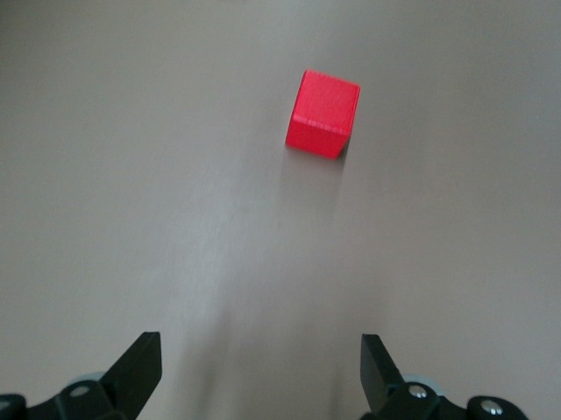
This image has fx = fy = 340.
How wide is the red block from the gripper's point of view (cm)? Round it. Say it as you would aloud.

five centimetres

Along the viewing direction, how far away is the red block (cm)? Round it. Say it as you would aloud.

twenty-seven centimetres

